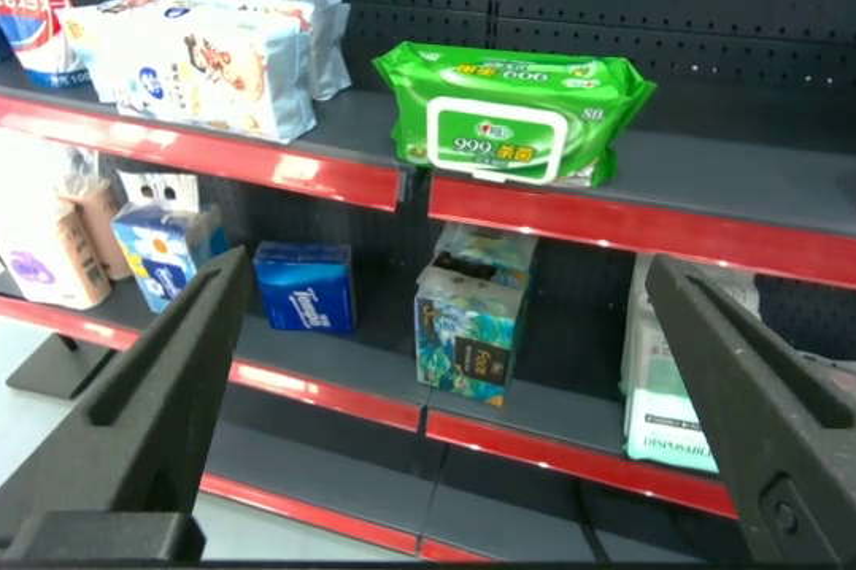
Question: What gripper opening do I need for the green wipes pack?
Answer: around 105 mm

Question: Give me the longest visible dimension of the green wipes pack.
Answer: around 184 mm

Question: Tell me the distance between the camera and the green wipes pack.
Answer: around 418 mm

